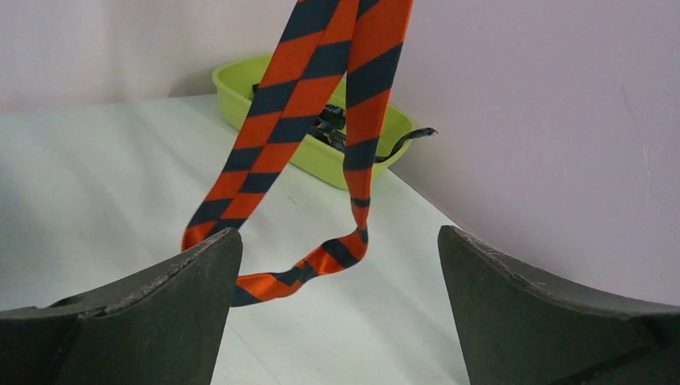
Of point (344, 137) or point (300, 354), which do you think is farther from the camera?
point (344, 137)

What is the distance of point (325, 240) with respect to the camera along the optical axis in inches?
19.54

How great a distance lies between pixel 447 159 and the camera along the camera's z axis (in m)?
0.706

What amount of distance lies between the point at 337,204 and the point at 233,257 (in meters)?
0.425

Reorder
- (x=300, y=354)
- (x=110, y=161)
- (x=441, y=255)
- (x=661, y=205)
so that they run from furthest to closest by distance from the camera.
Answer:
1. (x=661, y=205)
2. (x=110, y=161)
3. (x=300, y=354)
4. (x=441, y=255)

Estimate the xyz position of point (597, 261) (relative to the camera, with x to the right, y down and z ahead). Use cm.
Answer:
(43.5, 11.5, 58.1)

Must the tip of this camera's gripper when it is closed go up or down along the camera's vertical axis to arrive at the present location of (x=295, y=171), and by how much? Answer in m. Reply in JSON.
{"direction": "up", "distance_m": 0.056}

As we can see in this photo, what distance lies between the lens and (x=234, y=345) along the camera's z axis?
345 millimetres

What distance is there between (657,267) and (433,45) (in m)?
0.525

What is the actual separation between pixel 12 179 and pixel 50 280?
0.516 ft

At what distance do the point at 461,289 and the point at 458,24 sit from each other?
62.5 cm

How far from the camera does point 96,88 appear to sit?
54.3 centimetres

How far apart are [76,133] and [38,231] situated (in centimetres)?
18.4

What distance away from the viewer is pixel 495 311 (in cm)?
9.4

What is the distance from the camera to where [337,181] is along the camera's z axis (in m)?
0.577

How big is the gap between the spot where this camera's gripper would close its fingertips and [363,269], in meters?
0.343

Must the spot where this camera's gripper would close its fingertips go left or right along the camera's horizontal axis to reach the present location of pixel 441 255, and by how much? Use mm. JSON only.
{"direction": "right", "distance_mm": 44}

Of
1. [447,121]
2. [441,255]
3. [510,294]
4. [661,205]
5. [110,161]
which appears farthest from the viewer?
[447,121]

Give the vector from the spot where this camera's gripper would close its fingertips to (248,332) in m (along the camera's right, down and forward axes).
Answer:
(-0.095, 0.128, 0.209)

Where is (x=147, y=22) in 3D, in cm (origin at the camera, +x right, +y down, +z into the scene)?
(-30.6, -27.0, 53.7)

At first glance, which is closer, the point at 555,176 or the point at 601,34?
the point at 601,34

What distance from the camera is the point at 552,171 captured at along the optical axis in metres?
0.587

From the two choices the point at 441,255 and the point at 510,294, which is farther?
the point at 441,255

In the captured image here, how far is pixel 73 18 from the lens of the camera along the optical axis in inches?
18.48

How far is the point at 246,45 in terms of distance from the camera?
69.5 cm

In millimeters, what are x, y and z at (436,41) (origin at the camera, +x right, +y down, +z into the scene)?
(179, -289, 653)
